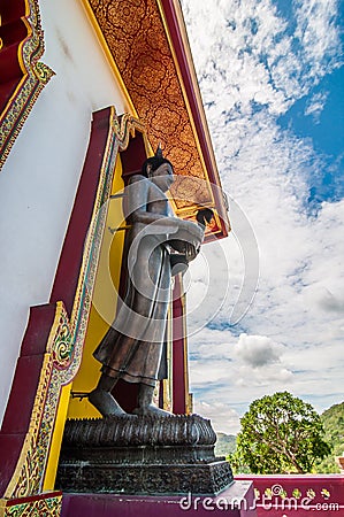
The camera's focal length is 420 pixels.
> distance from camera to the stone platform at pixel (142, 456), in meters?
2.498 m.
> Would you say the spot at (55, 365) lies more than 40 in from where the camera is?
Yes.
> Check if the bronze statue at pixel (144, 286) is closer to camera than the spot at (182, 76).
Yes.
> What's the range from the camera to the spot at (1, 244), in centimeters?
240.7 cm.
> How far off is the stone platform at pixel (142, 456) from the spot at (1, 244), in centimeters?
150.7 cm.
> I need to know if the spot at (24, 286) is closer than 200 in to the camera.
Yes.
